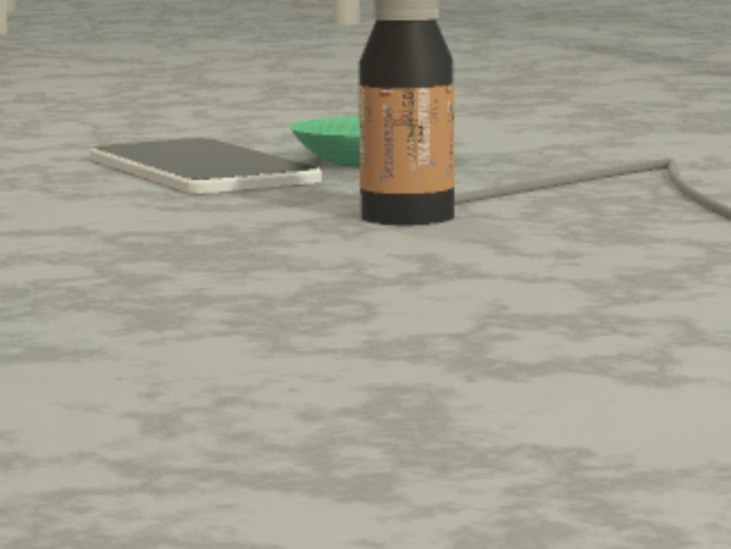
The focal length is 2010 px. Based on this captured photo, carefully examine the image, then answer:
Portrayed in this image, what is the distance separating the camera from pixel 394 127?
3.035 ft

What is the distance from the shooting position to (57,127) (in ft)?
4.340

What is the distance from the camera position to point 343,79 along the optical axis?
1595mm

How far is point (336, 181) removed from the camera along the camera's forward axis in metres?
1.071

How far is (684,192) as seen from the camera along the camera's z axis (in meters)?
1.002

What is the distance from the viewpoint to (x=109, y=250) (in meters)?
0.880

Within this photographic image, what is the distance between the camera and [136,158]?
1109mm

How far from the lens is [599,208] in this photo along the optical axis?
3.198 feet

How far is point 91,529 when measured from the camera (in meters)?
0.504
